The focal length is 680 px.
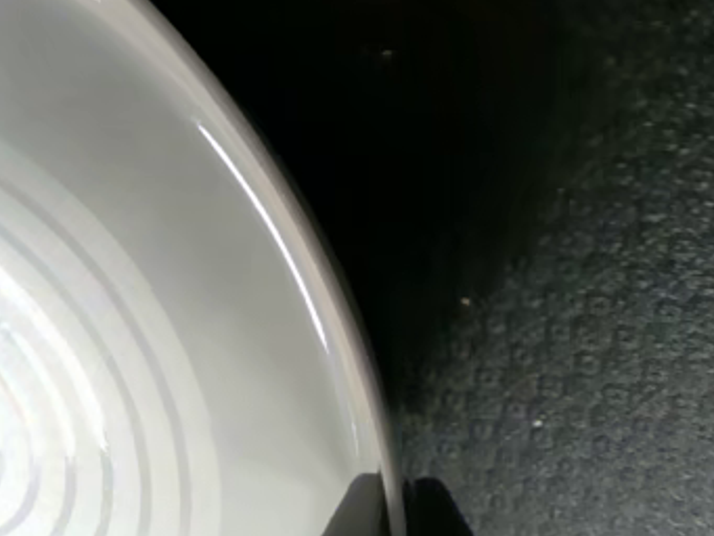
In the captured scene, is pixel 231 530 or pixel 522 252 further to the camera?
pixel 231 530

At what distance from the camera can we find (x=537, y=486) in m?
0.11

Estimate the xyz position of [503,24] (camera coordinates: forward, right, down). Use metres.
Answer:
(0.086, 0.019, -0.031)

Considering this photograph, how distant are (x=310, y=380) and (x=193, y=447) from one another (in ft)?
0.08

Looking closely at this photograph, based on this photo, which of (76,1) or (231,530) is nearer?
(76,1)

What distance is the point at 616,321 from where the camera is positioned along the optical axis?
0.10 metres

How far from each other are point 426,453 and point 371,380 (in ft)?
0.05

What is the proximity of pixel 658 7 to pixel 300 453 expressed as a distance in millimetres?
83

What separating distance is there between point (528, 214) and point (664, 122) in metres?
0.02

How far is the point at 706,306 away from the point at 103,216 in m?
0.09

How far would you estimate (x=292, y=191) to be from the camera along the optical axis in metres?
0.10

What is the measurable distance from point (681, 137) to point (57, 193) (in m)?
0.09

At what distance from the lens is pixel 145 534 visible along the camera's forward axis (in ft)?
0.41

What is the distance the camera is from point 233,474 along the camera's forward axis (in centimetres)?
11.6

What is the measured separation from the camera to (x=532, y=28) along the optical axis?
8.5cm

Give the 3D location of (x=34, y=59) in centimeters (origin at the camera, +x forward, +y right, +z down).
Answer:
(10.2, -4.7, -3.1)

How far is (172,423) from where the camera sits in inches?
4.57

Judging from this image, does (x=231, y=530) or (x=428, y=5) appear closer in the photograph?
(x=428, y=5)

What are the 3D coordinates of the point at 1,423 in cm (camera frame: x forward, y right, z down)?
(12.6, -6.4, 2.8)

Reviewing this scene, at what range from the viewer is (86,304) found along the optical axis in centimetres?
11.3

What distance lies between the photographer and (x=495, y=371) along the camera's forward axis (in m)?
0.10
